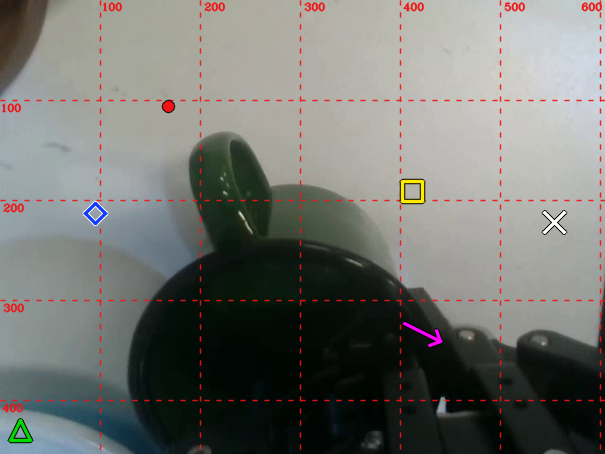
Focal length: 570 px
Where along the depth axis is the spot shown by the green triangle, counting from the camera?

190mm

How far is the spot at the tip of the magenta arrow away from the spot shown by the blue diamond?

165mm

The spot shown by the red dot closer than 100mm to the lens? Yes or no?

no

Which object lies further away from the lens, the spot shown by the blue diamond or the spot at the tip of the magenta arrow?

the spot shown by the blue diamond

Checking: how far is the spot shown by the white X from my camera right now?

242mm

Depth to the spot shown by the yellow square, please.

242mm

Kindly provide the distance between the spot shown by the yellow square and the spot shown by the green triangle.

170mm

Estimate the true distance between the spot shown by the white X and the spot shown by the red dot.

169mm

